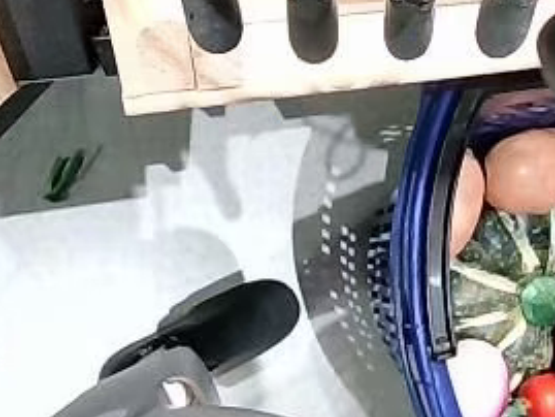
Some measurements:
Q: How far into the scene is the point at (170, 176), counting from the camera (centimetres)?
A: around 64.7 cm
Q: Now determine: the point at (539, 376) or the point at (151, 242), which is farther from the camera?
A: the point at (151, 242)
Q: Between the point at (207, 290) and the point at (215, 69), what's the distance (centimetres)?
A: around 44.7 cm
Q: Please determine how far apart the point at (170, 176) and the point at (73, 118) are. Use centimetres.
A: around 10.3 cm
Q: Of the point at (207, 290) and the point at (215, 69), which has the smaller depth?
A: the point at (215, 69)
Q: Determine the distance from the point at (539, 376) to the point at (516, 323). Use centimetres.
A: around 4.8 cm
